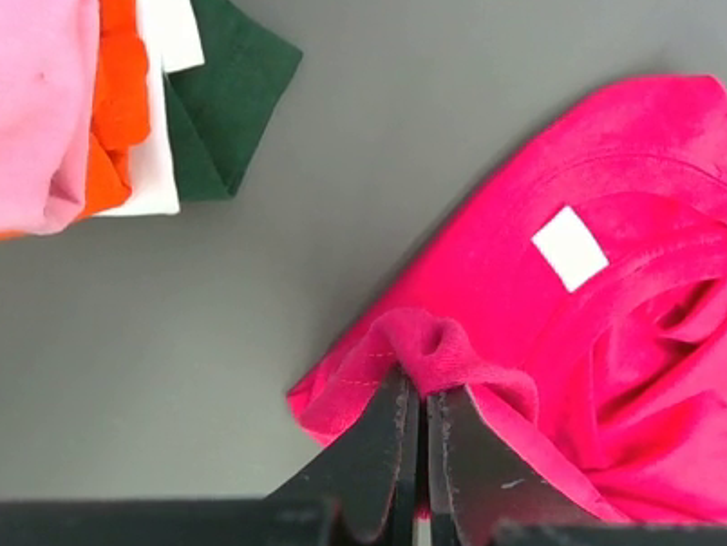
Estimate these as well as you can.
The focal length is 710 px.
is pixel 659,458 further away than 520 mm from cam no
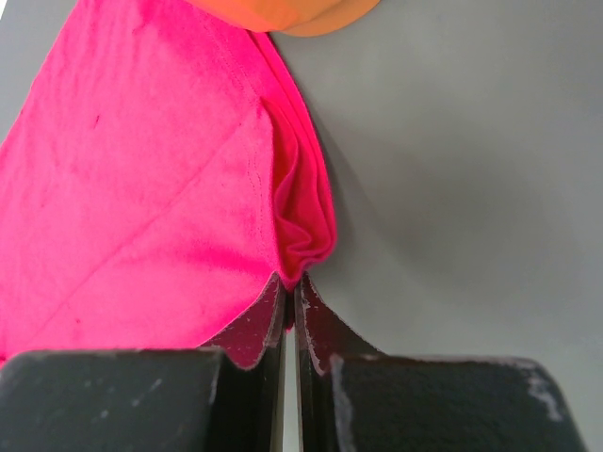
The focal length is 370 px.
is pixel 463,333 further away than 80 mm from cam yes
